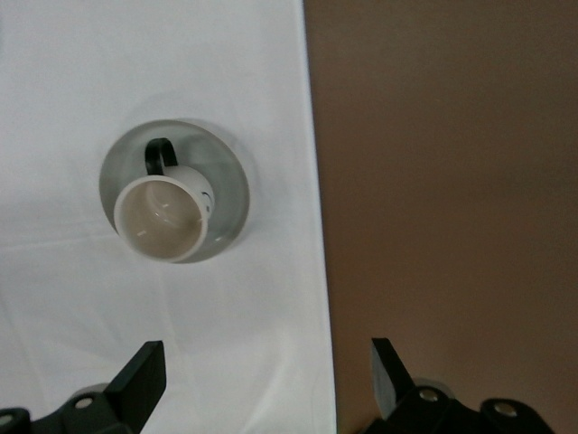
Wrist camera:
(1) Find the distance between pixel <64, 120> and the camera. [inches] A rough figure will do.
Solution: 16
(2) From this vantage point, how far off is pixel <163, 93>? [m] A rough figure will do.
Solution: 0.41
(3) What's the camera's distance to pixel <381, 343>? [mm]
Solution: 140
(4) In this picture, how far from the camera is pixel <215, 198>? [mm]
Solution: 448
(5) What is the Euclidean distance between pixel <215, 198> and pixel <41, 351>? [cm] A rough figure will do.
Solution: 37
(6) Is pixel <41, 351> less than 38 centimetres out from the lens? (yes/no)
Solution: no
